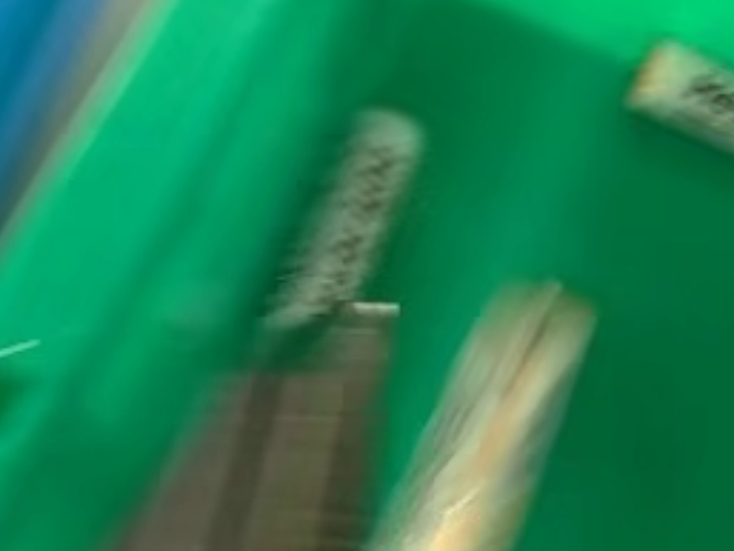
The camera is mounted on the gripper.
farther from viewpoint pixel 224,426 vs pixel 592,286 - Pixel 592,286
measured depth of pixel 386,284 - 18.6 cm
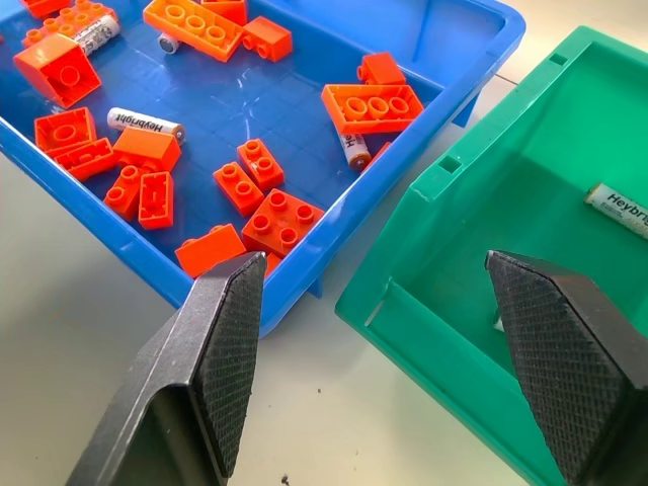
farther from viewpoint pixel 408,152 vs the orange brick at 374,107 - The orange brick at 374,107
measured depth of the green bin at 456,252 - 21.9 cm
